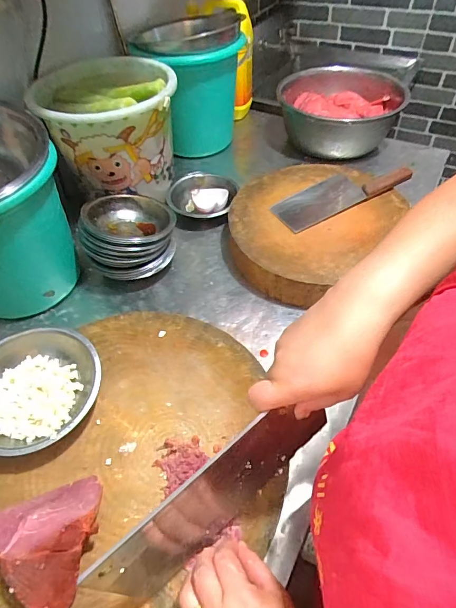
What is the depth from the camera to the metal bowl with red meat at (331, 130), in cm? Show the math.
Edge pixels: (276, 96), (410, 96)
Real size across the line of sight ≈ 37.4 cm
Size in pixels = 410 - 276 = 134 px
Focal length ≈ 380 px
Distance = focal length × real size / size in pixels = 380 × 37.4 / 134 = 106.1 cm
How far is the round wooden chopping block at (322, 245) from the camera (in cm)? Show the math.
Edge pixels: (247, 284), (367, 173)
Real size across the line of sight ≈ 34.1 cm
Size in pixels = √((367 - 247)² + (284 - 173)²) = 163 px
Distance = focal length × real size / size in pixels = 380 × 34.1 / 163 = 79.5 cm
